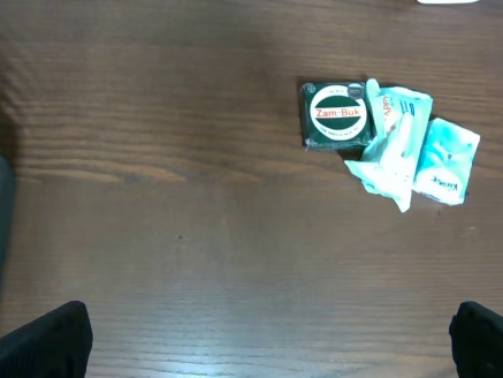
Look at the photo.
- the dark green Zam-Buk tin width: 64 mm
